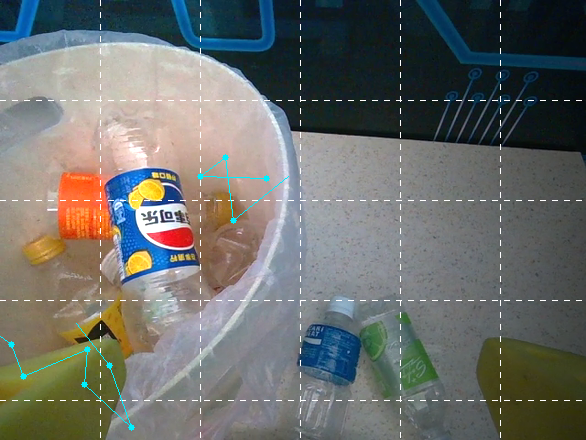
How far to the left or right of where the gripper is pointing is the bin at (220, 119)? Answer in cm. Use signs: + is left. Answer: 6.0
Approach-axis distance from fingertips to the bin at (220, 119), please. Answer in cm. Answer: 21.6
